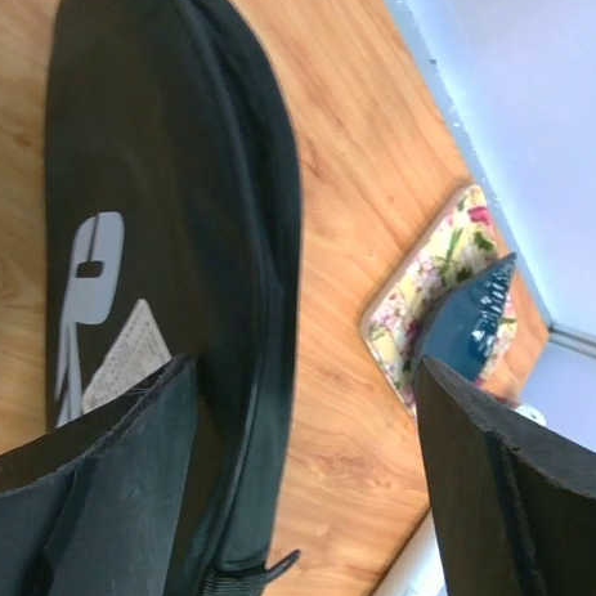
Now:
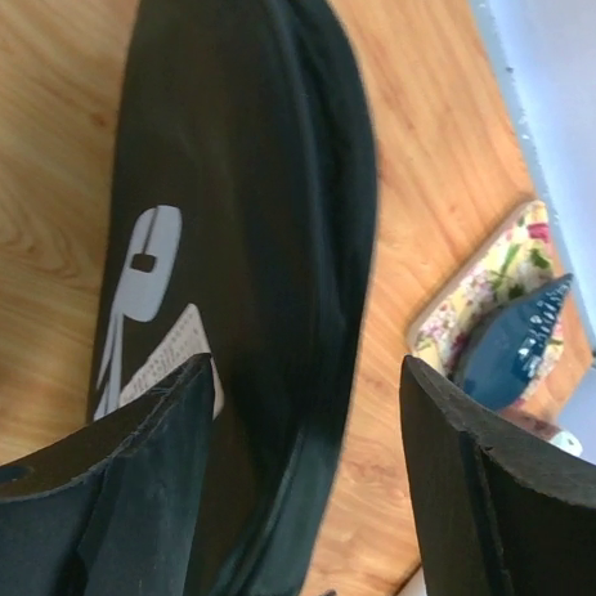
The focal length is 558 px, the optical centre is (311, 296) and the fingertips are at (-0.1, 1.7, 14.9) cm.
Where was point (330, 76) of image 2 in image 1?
[247, 77]
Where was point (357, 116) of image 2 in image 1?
[274, 109]
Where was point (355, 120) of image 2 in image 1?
[274, 113]
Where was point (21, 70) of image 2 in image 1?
out of view
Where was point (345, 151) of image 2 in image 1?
[268, 141]
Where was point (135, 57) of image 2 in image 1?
[56, 76]
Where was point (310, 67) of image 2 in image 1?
[229, 70]
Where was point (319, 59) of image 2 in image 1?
[236, 62]
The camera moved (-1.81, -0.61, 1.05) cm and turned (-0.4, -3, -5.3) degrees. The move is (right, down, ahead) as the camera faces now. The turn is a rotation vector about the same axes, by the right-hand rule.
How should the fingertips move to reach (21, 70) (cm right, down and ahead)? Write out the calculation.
In image 1: out of view, so can't triangulate
Depth by eye ≈ 24.9 cm
Right of the camera ≈ -13.1 cm
Down from the camera ≈ -10.2 cm
Offset = (right, down, depth) − fingertips = (-13.1, -10.2, 24.9) − (-0.1, 1.7, 14.9) = (-13.0, -11.9, 10.0) cm
Would the fingertips close on that exact spot? no
